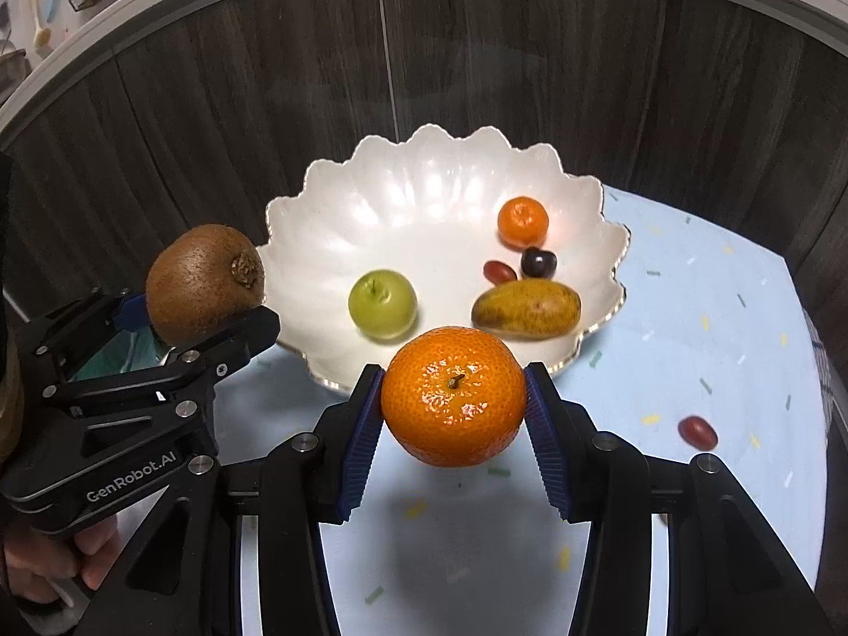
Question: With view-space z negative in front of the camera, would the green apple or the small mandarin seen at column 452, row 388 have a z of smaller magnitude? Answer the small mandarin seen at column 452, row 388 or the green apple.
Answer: the small mandarin

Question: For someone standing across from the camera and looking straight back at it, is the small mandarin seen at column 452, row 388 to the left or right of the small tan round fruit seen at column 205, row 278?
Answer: left

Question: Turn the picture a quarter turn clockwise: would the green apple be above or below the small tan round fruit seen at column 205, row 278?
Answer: below

